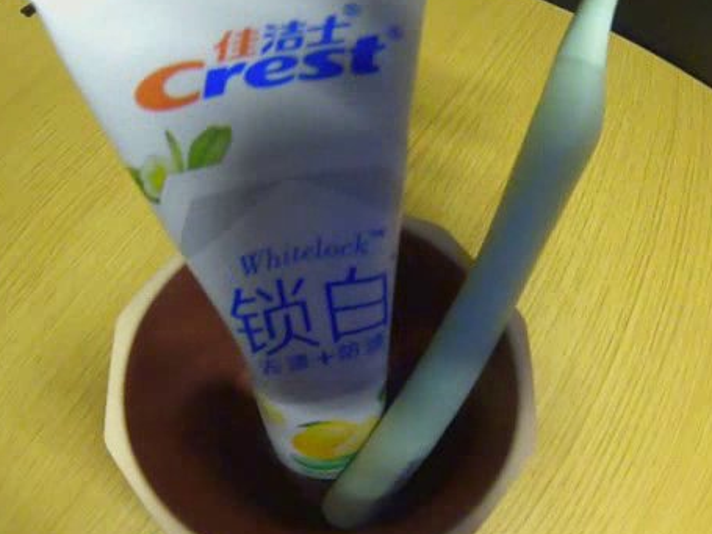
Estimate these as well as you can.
(1) what's the gap in depth from point (478, 321) to point (656, 409)
Round it.
Solution: roughly 11 cm
(2) From the camera, how far is point (686, 248)? Round it.
Solution: roughly 23 cm
(3) How far apart, point to point, are point (686, 248) and the toothbrush seen at (540, 168)? Round it.
Solution: roughly 21 cm
